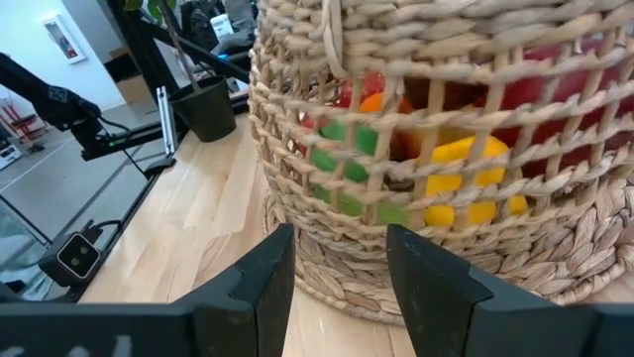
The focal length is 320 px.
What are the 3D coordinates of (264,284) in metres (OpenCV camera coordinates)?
(-0.011, 0.021, 0.065)

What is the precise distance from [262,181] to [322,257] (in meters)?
0.206

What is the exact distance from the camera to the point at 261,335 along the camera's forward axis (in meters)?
0.063

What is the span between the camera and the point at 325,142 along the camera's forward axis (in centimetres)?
17.4

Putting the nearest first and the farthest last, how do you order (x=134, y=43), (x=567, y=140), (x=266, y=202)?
(x=567, y=140)
(x=266, y=202)
(x=134, y=43)

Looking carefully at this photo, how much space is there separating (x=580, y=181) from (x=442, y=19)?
0.383ft

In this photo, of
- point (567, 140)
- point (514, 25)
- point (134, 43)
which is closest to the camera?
point (514, 25)

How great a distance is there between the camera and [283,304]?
84 millimetres

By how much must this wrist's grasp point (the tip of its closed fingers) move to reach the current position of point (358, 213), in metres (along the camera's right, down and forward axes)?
(0.014, 0.001, 0.086)

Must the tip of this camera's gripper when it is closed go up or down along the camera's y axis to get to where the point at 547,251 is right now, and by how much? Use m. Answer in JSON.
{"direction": "down", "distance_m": 0.034}

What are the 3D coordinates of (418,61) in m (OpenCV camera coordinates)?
(0.040, -0.047, 0.127)

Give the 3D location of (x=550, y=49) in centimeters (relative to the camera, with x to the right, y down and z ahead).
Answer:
(8.8, -5.0, 12.0)

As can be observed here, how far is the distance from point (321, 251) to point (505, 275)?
0.497 feet

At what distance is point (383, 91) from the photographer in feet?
0.456

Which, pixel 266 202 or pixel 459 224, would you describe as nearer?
pixel 459 224

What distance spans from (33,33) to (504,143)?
4904 millimetres

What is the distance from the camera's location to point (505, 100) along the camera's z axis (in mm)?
135

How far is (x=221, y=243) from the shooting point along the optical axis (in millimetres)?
380

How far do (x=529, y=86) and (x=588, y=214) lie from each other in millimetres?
182

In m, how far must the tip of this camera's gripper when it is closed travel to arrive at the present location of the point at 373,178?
0.062

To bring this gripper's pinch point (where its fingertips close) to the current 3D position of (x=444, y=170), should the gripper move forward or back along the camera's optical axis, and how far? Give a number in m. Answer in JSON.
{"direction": "forward", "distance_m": 0.041}

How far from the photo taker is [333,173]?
0.600 feet

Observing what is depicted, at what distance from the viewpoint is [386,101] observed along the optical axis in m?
0.141

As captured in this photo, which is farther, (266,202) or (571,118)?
(266,202)

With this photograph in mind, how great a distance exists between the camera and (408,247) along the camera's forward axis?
0.086 m

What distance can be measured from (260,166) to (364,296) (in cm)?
31.0

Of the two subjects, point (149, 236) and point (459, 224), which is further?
point (149, 236)
